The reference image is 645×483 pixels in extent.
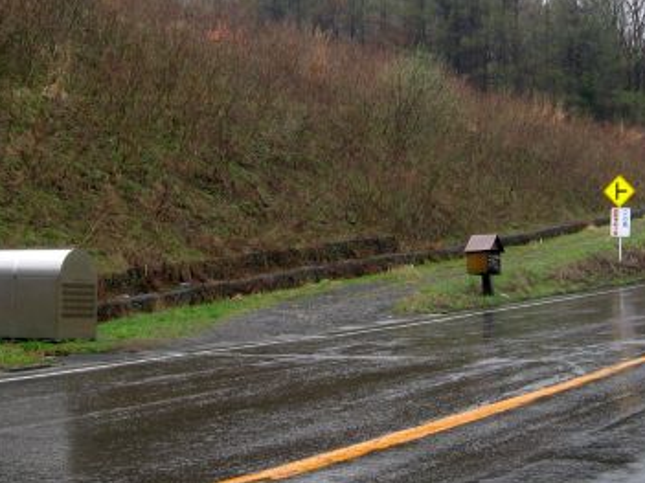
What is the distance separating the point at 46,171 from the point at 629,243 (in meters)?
18.5

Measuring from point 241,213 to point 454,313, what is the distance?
342 inches

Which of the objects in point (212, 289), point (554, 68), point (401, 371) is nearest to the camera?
point (401, 371)

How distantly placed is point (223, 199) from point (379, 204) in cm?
678

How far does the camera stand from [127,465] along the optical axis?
7.15 metres

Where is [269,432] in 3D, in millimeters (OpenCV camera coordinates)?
(-409, 1457, 8284)

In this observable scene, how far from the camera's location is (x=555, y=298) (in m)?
23.1

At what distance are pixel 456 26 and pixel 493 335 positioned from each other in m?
61.0

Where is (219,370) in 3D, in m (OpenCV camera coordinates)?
(-1.17, 1.46, 12.27)

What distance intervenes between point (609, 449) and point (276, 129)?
25.4 meters

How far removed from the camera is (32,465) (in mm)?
7170

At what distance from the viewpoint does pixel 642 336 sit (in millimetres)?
14948

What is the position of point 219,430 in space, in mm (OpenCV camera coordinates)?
(-798, 1463, 8379)

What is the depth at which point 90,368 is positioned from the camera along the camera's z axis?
12540 millimetres

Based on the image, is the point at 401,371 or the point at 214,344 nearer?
the point at 401,371

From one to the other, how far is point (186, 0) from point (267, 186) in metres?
9.04

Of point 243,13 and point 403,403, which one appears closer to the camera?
point 403,403

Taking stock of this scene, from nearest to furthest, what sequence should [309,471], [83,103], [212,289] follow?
[309,471]
[212,289]
[83,103]

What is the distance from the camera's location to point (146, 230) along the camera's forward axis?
23.4 meters

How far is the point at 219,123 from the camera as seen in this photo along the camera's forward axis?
98.0 ft

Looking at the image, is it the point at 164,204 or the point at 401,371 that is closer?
the point at 401,371

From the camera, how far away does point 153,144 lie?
88.3 feet

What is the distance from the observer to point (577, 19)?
3080 inches
